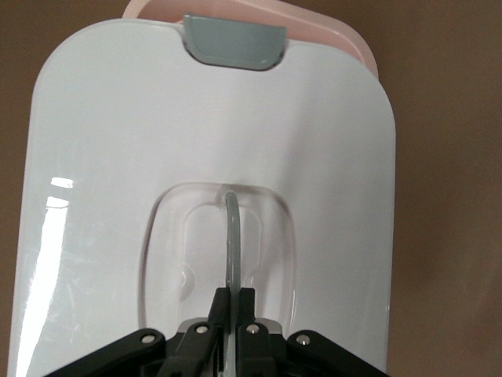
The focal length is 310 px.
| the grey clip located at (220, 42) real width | 1.1 inches |
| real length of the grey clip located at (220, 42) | 2.4 inches |
